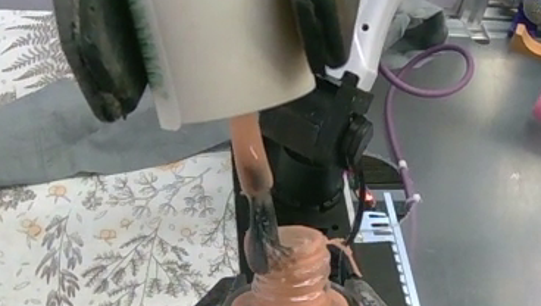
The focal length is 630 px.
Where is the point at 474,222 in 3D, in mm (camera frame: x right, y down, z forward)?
(197, 67, 597)

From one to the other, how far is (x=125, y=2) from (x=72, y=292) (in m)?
0.467

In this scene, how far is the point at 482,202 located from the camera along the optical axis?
616 millimetres

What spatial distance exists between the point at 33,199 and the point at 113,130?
0.096 meters

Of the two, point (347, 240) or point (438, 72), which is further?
point (438, 72)

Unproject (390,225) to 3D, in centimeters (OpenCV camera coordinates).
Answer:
(11.3, 6.8, 58.4)

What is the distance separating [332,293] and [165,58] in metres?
0.048

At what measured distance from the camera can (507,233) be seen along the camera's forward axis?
0.591m

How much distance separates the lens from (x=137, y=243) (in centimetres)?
55.1

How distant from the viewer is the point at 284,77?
0.085 metres

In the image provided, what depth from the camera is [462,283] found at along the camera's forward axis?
0.547 m

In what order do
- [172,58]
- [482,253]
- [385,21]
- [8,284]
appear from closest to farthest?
[172,58], [385,21], [8,284], [482,253]

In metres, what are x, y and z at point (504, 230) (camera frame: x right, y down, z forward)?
(0.226, 0.074, 0.593)

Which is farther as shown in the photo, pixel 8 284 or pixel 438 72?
pixel 438 72

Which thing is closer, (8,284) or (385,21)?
(385,21)

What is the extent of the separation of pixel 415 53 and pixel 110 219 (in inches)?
16.02

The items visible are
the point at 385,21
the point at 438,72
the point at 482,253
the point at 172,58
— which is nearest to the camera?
the point at 172,58

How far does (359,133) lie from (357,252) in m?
0.123

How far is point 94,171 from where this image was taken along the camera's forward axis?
59.9 centimetres

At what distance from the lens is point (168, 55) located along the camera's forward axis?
0.084 m

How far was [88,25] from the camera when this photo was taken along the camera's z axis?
8.0 centimetres

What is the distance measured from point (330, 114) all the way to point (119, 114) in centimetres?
40.3

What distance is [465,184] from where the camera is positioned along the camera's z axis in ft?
2.070
